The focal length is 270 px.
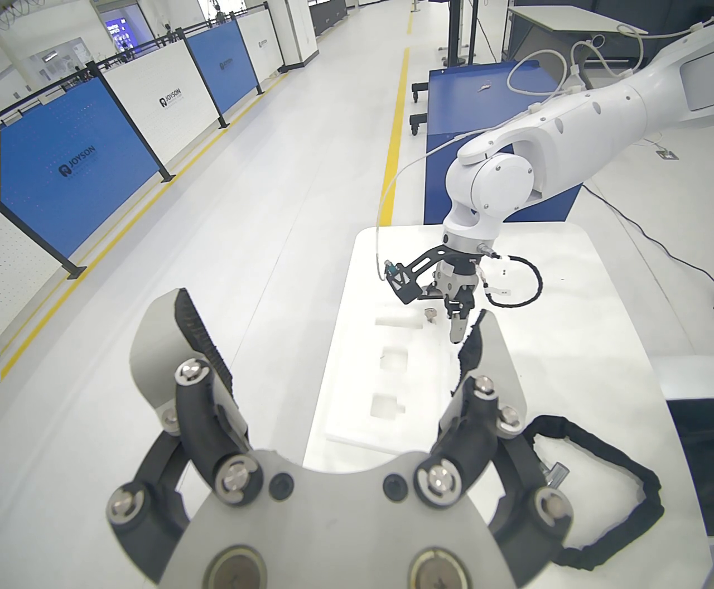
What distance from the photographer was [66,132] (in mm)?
1939

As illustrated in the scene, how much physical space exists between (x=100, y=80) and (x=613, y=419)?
377.4 cm

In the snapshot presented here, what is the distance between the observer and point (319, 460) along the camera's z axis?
0.432m

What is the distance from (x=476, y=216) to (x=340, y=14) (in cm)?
891.7

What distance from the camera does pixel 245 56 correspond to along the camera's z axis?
3.986 m

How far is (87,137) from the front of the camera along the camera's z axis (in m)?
2.101

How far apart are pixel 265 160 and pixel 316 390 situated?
8.109 feet

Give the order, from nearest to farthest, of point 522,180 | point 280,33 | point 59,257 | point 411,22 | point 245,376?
point 522,180 < point 245,376 < point 59,257 < point 280,33 < point 411,22

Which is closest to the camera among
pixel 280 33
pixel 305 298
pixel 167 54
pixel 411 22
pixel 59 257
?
pixel 305 298

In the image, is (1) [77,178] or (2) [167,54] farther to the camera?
(2) [167,54]

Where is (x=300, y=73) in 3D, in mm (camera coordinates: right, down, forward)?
(-761, -4145, 4723)

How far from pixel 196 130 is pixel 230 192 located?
1630 millimetres

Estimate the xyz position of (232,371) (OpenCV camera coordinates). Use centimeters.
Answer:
(-52.8, 35.3, 128.4)

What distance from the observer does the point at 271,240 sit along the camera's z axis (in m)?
1.856

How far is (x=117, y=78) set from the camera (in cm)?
225.7

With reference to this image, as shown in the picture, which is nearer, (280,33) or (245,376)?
(245,376)

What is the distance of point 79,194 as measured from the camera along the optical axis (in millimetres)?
2109

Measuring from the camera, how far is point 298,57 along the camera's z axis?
492.0 cm

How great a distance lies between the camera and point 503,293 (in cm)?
56.1

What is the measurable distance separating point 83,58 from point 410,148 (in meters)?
4.837

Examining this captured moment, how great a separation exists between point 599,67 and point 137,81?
197.51 inches

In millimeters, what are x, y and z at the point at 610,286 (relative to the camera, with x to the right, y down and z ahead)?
(578, -27, 540)
